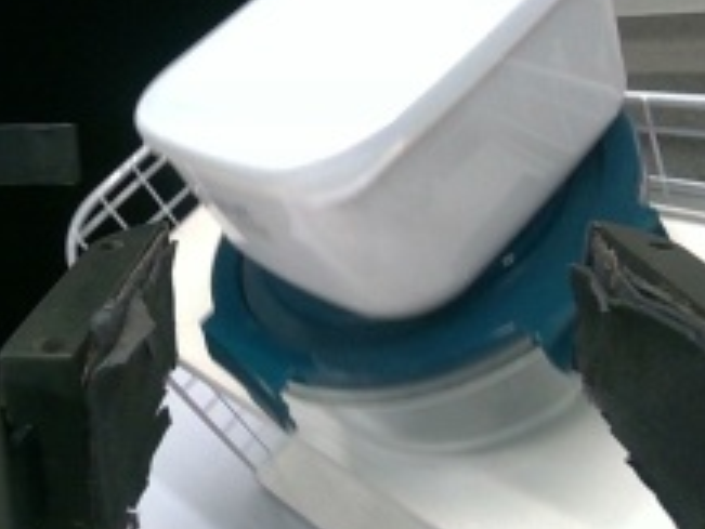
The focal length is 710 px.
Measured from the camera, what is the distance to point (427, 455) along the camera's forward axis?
24.7 centimetres

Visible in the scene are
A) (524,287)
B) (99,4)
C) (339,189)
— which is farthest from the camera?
(99,4)

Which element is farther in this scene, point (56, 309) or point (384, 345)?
point (384, 345)

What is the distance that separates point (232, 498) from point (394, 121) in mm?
435

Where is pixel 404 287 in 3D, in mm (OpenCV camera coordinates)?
(13, 6, 188)

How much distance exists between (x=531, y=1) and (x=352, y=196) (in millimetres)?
67

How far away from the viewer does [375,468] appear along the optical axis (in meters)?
0.252

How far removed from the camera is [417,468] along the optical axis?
9.68 inches

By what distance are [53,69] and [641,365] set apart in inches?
46.61

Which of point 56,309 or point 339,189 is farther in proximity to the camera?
point 339,189

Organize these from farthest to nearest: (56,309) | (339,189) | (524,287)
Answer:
(524,287) > (339,189) > (56,309)

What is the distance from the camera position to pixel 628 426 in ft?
0.299

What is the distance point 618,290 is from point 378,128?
0.080 meters

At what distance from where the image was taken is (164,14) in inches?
46.45

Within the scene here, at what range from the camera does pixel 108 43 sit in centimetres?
114.0

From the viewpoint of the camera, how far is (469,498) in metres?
0.232

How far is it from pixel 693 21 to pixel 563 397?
5.843 ft

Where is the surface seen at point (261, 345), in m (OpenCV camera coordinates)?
(-0.029, 0.026, 0.227)

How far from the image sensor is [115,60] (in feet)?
3.787

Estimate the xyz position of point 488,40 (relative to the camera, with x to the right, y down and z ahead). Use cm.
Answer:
(3.2, -5.4, 16.8)

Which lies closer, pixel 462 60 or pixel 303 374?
pixel 462 60

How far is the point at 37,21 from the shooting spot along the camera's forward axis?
1.062 m

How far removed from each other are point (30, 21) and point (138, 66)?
18.5 cm
